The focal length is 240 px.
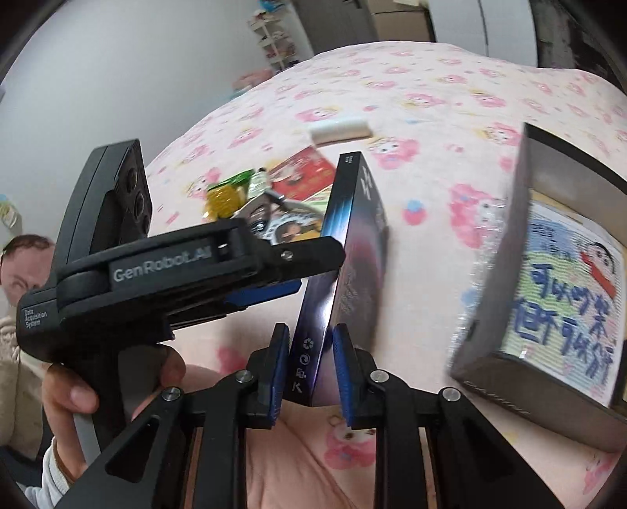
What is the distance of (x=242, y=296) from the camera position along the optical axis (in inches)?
6.26

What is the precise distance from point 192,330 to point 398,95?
0.58m

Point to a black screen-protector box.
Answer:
(349, 249)

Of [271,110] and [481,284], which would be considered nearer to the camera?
[481,284]

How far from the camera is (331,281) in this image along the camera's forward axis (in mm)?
131

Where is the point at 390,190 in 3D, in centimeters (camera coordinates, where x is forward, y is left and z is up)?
(26.9, -9.7, 9.4)

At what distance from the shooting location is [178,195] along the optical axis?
429 mm

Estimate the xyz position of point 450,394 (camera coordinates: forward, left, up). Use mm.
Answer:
(65, -48, -44)

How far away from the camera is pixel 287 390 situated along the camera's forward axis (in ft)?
0.37

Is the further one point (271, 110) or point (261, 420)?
point (271, 110)

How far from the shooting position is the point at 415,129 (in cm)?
32.2

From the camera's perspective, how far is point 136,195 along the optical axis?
0.366ft

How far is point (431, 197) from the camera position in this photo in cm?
24.3

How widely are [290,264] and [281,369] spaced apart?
47mm

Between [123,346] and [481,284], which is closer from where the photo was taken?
[123,346]

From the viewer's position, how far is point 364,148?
1.089 feet

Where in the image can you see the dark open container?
(549, 282)

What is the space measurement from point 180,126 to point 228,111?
51.57 inches

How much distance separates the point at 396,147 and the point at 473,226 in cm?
17.6
